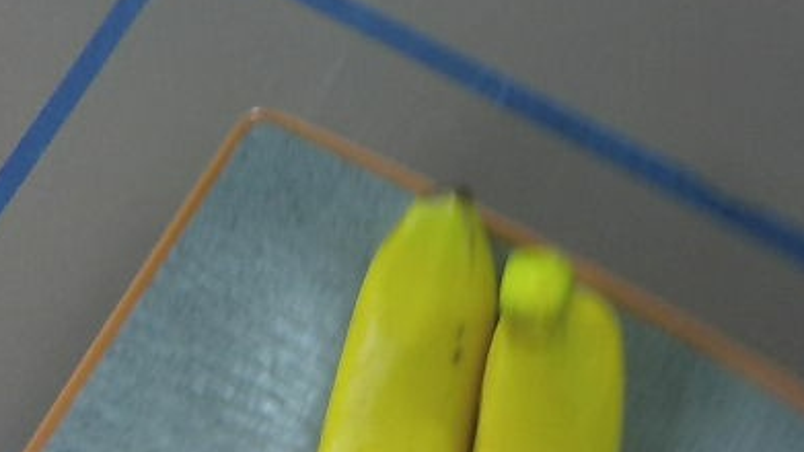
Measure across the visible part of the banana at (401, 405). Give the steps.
Physical size ≈ 3.5 cm
Opposite edges: (334, 387), (473, 424)
Size in the image = √((473 - 334)² + (424 - 387)²) = 144 px
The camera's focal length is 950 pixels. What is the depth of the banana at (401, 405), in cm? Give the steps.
Depth = focal length · physical size / size in the image = 950 · 3.5 / 144 = 23.1 cm
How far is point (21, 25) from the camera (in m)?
0.354
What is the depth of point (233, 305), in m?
0.262
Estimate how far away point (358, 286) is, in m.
0.258
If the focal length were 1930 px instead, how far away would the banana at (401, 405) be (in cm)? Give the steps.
Depth = focal length · physical size / size in the image = 1930 · 3.5 / 144 = 46.9 cm
